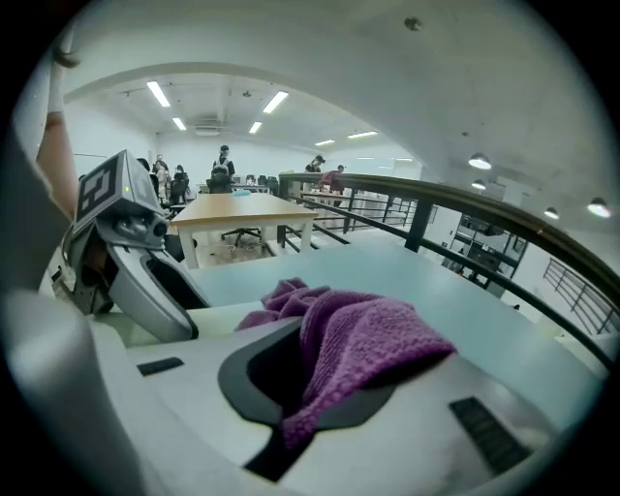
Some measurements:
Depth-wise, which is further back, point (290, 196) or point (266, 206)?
point (290, 196)
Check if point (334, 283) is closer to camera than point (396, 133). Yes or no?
Yes.
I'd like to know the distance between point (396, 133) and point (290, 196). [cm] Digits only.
255.6
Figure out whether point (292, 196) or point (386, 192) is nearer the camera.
point (386, 192)
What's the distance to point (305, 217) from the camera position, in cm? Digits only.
93.5
